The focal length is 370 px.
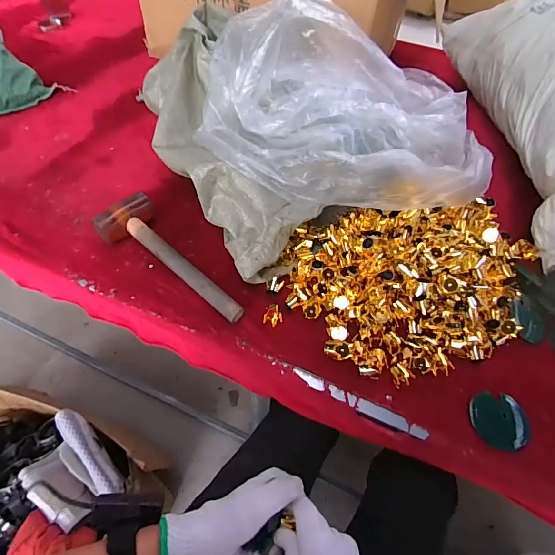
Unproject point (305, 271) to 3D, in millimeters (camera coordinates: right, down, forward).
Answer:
(47, -10, 605)

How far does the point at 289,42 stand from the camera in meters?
0.593

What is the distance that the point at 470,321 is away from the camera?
0.555 metres

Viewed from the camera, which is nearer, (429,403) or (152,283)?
(429,403)

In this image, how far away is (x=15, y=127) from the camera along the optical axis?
0.873 metres

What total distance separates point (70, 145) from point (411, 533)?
1.029m

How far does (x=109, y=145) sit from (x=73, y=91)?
10.63 inches

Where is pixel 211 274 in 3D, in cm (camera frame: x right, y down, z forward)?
(-11.3, -0.5, 63.0)

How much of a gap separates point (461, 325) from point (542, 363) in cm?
12.4

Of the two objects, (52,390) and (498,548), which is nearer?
(498,548)

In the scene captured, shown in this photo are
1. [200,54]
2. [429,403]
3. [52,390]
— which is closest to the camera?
[429,403]

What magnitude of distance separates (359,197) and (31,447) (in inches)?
36.05

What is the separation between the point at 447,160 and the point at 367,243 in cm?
29.5

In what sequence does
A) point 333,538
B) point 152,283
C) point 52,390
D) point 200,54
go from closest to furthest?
1. point 333,538
2. point 152,283
3. point 200,54
4. point 52,390

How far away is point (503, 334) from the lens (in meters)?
0.555

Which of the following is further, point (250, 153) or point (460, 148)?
point (460, 148)

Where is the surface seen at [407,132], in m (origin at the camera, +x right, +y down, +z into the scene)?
(0.229, -0.256, 0.646)

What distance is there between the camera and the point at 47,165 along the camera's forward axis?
794 millimetres

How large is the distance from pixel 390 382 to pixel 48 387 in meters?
1.236

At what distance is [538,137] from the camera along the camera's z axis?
2.216 ft

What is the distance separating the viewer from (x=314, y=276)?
0.605 m

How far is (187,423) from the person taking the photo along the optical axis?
1244 mm

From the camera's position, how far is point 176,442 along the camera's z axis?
3.940 ft
